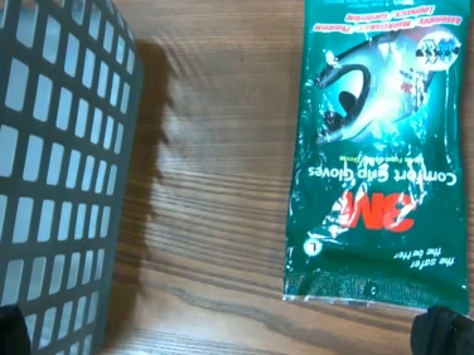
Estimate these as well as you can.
> Coming at the packet at (378, 197) from the side opposite the gripper: is that from the left or right in the image?
right
> If the packet at (378, 197) were moved to the opposite side of the gripper, would it then be to the right of the gripper from the camera's view?
no
